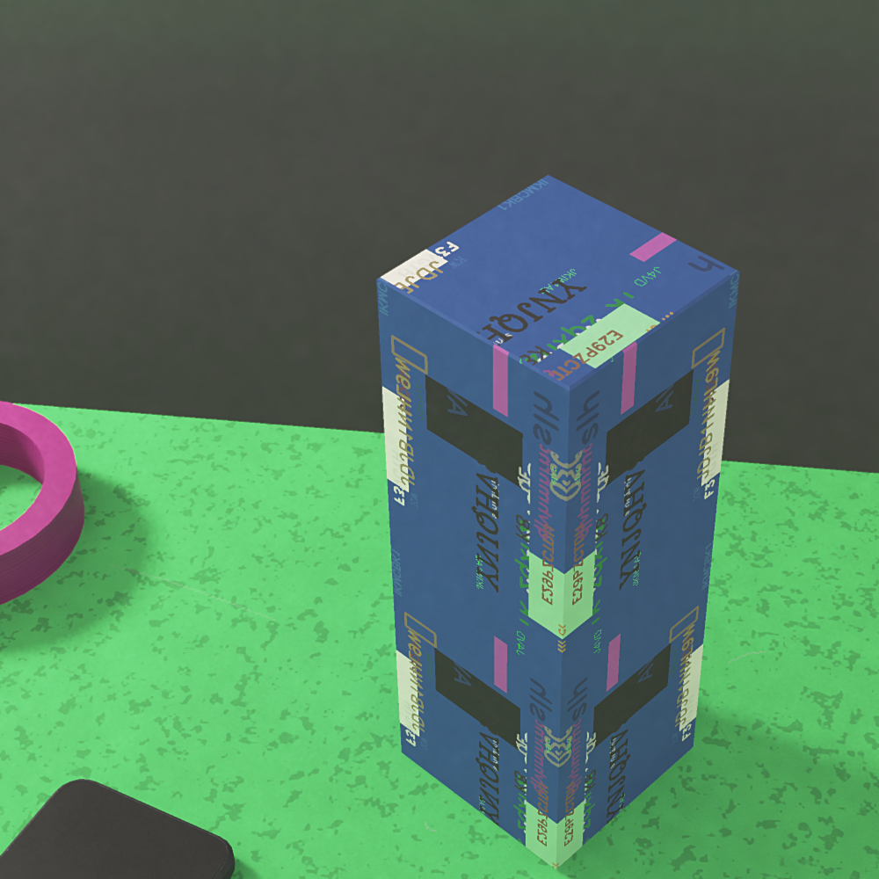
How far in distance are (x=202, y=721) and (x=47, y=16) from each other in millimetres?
417

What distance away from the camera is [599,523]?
555mm

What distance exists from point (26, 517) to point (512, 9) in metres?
0.346

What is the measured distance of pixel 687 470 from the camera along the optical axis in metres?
0.580

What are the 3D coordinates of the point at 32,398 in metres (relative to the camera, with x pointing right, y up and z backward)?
(-0.234, 0.024, -1.125)

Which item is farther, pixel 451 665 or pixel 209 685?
pixel 209 685

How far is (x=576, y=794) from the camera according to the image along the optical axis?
62.8 cm

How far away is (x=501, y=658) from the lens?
23.68 inches

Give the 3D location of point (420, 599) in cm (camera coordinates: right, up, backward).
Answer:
(-0.6, -5.1, -61.9)

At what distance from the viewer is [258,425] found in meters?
0.817

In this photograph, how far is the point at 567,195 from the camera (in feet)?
1.890

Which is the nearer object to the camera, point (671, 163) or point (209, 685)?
point (209, 685)

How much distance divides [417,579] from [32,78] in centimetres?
47.3

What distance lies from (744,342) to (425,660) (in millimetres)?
438

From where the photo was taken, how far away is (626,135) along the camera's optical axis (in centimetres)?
95.3

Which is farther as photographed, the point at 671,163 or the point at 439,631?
the point at 671,163

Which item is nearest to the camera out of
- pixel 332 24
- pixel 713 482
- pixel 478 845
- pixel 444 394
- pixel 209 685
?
pixel 444 394

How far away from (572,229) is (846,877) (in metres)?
0.237

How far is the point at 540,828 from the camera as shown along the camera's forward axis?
63.7 centimetres

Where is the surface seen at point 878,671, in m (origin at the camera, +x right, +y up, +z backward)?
(0.159, -0.084, -0.707)

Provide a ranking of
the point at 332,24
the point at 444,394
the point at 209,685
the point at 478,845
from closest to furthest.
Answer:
the point at 444,394, the point at 478,845, the point at 209,685, the point at 332,24

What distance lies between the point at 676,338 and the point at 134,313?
584 millimetres

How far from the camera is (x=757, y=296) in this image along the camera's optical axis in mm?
1004
